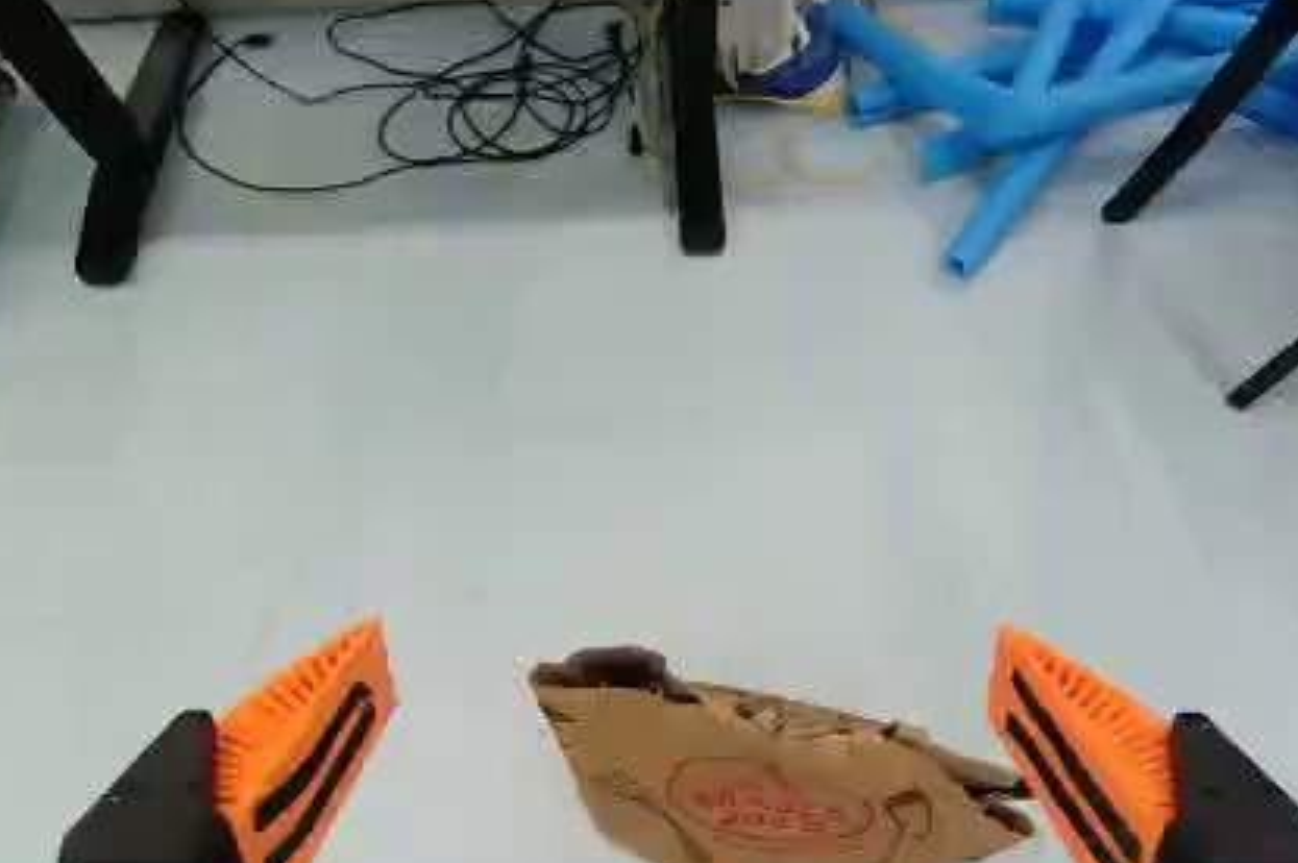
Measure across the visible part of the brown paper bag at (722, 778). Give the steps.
Real size ≈ 33.3 cm
Edges: (555, 729), (987, 856)
Apparent size = √((987 - 555)² + (856 - 729)²) = 450 px
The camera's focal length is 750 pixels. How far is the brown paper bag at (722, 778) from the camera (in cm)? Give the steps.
Distance = focal length · real size / apparent size = 750 · 33.3 / 450 = 55.5 cm
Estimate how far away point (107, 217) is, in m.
1.07
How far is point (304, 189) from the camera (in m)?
1.15
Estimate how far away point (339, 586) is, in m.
0.90
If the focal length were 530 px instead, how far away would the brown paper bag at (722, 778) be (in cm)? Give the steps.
Distance = focal length · real size / apparent size = 530 · 33.3 / 450 = 39.2 cm
